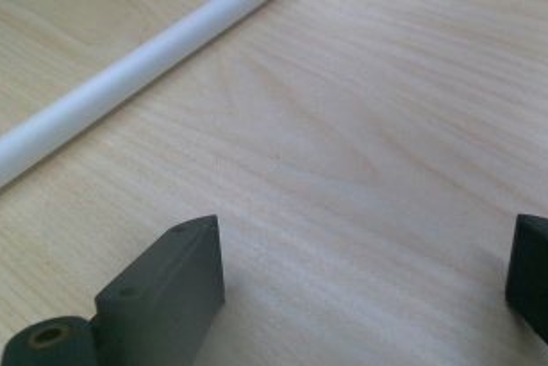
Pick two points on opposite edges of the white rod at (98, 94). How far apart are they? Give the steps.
Physical span ≈ 1.2 cm
Endpoints: (89, 80), (109, 109)
Span in pixels = √((109 - 89)² + (109 - 80)²) = 35 px
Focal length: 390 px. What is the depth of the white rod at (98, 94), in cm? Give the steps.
Depth = focal length · physical span / span in pixels = 390 · 1.2 / 35 = 13.4 cm
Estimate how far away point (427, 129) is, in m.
0.13
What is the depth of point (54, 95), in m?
0.14
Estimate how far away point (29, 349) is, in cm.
5.3
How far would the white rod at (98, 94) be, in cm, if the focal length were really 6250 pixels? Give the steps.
Depth = focal length · physical span / span in pixels = 6250 · 1.2 / 35 = 214.3 cm
